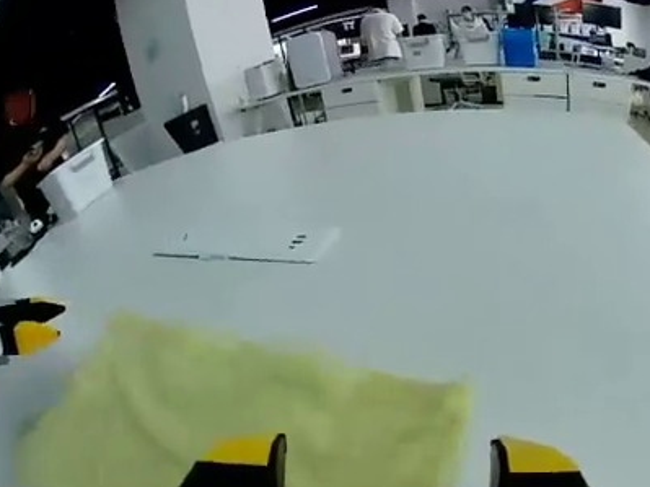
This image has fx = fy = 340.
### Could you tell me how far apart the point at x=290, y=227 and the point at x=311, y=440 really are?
roughly 10.7 inches

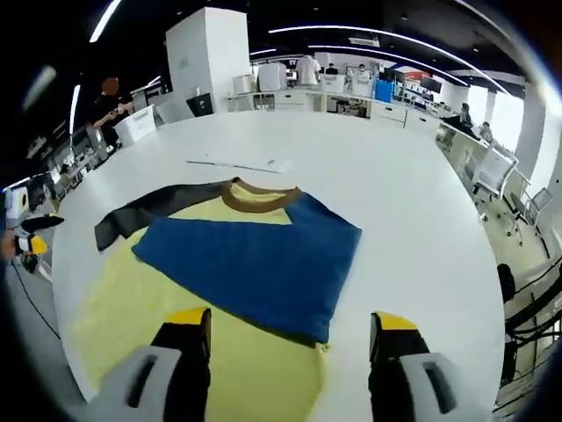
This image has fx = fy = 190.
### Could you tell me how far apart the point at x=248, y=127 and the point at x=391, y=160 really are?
roughly 20.1 inches

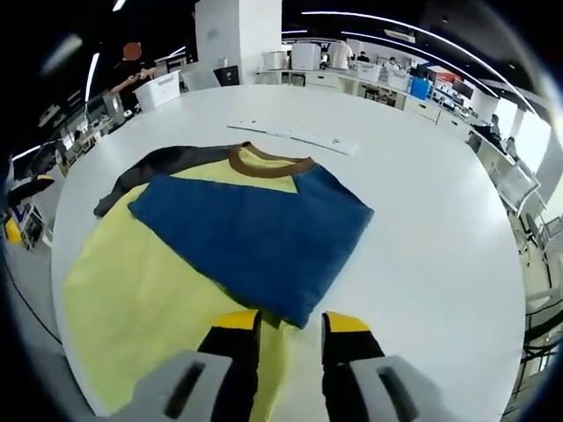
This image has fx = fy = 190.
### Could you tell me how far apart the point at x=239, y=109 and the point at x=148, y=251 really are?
roughly 19.3 inches

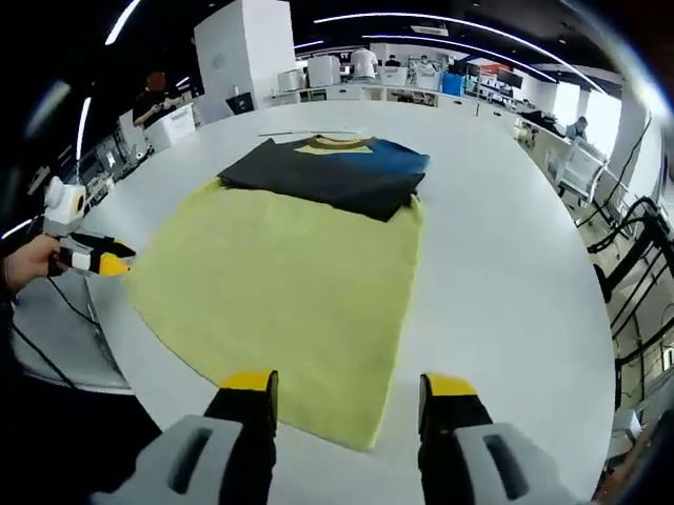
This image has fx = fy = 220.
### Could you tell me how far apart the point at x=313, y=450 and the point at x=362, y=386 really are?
roughly 2.1 inches

